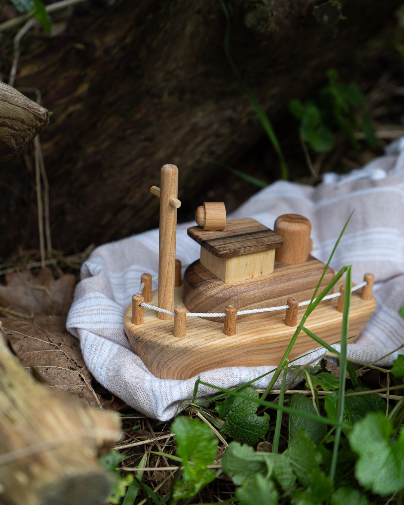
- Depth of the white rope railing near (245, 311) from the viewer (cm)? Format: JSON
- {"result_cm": 48.9}
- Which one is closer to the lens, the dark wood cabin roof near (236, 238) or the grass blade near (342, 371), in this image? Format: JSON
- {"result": "grass blade"}
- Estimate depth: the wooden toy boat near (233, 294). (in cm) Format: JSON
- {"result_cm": 48.5}
